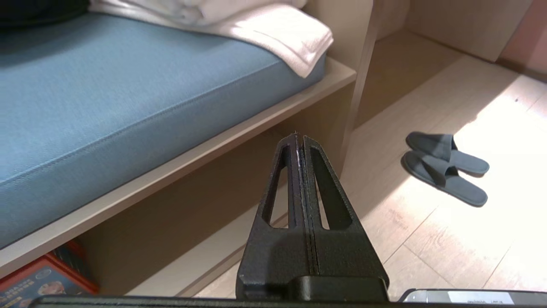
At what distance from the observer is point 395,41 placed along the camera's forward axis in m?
1.549

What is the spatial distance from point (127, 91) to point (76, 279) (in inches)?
16.55

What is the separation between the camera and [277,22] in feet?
1.548

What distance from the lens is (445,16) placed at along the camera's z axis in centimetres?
145.7

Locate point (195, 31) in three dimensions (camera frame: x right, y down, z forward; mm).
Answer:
(-135, -216, 474)

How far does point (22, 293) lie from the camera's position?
47.7 cm

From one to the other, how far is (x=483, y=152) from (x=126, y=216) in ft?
3.933

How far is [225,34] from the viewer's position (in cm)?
46.2

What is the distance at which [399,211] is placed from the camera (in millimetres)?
840

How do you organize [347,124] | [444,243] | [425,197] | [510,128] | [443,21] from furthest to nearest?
[443,21], [510,128], [425,197], [444,243], [347,124]

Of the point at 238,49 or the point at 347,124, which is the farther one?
the point at 347,124

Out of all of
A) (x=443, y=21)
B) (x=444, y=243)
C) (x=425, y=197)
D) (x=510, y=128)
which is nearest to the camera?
(x=444, y=243)

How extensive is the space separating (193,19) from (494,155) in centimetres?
109.3

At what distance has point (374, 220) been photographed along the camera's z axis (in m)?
0.821

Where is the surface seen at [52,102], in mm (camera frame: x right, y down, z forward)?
(-284, -70, 352)

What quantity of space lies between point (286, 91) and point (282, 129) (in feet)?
1.371

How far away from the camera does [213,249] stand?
68.6cm

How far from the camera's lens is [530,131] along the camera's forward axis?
107.1 centimetres

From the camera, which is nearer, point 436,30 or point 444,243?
point 444,243

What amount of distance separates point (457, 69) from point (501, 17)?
278mm

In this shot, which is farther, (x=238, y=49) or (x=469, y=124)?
(x=469, y=124)

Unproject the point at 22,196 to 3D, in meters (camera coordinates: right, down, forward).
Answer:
(-0.275, 0.043, 0.300)

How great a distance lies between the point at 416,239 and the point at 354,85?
483 mm
